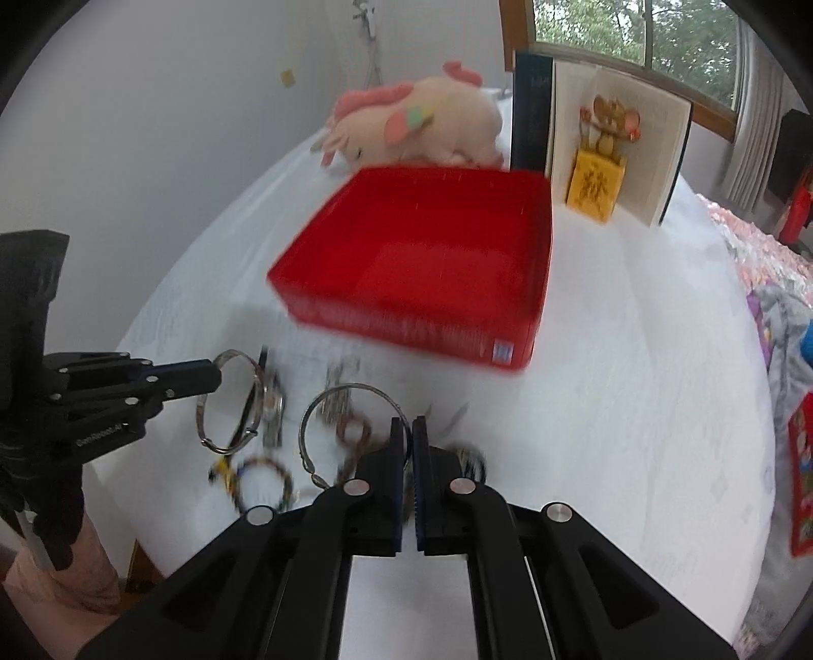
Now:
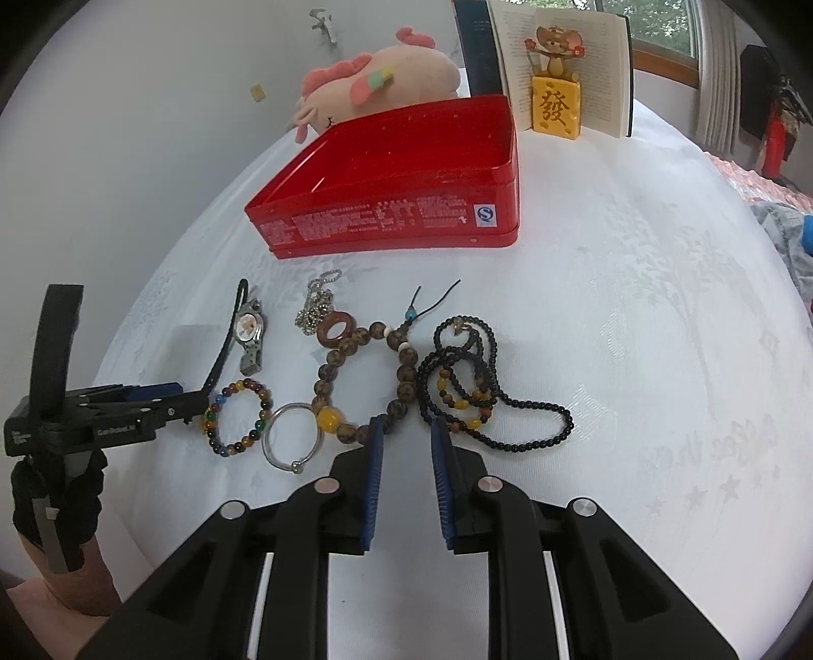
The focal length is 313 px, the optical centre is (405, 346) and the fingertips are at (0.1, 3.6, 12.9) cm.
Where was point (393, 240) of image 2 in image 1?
[412, 344]
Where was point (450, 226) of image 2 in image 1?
[469, 349]
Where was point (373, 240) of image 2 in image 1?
[393, 339]
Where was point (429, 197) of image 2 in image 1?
[454, 325]
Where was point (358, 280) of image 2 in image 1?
[376, 378]
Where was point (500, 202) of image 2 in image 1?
[519, 342]
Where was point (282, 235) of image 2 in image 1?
[304, 310]
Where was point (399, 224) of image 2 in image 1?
[421, 336]
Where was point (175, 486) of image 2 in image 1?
[198, 531]
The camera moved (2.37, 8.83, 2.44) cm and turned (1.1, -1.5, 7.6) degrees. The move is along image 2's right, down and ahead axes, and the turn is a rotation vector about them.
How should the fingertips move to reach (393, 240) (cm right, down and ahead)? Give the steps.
In image 1: (412, 344)
Lens distortion: small
With the camera's turn undone = (412, 344) rotated by (-1.1, 1.5, -7.6) degrees = (420, 349)
Disparity in y = 349 − 240 = 109 px
Pixels from centre = 349 − 346 = 3 px
Depth = (focal length × move down − pixels from centre × move ahead) ÷ disparity = (313 × 8.83 − 3 × 2.44) ÷ 109 = (2763.79 − 7.32) ÷ 109 = 2756.47 ÷ 109 = 25.3 cm
Right of the camera ≈ -1.0 cm
Down from the camera ≈ -8.9 cm
Offset = (right, down, depth) − fingertips = (-1.0, -8.9, 25.3) − (0.1, 3.6, 12.9) = (-1.1, -12.5, 12.4) cm
Between the fingers? no
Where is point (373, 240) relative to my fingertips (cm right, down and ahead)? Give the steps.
In image 1: (393, 339)
Lens distortion: small
With the camera's turn undone = (393, 339) rotated by (-1.1, 1.5, -7.6) degrees = (401, 346)
Disparity in y = 346 − 240 = 106 px
Pixels from centre = 346 − 346 = 0 px
Depth = (focal length × move down − pixels from centre × move ahead) ÷ disparity = (313 × 8.83 − 0 × 2.44) ÷ 106 = (2763.79 − 0) ÷ 106 = 2763.79 ÷ 106 = 26.1 cm
Right of the camera ≈ -2.8 cm
Down from the camera ≈ -9.2 cm
Offset = (right, down, depth) − fingertips = (-2.8, -9.2, 26.1) − (0.1, 3.6, 12.9) = (-2.9, -12.8, 13.2) cm
Between the fingers? no
